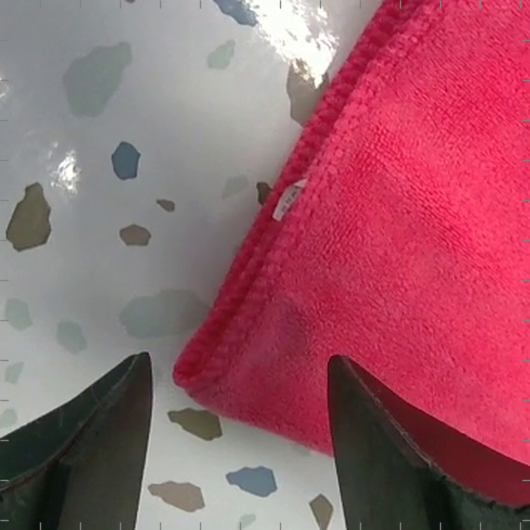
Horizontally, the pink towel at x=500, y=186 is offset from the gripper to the right.
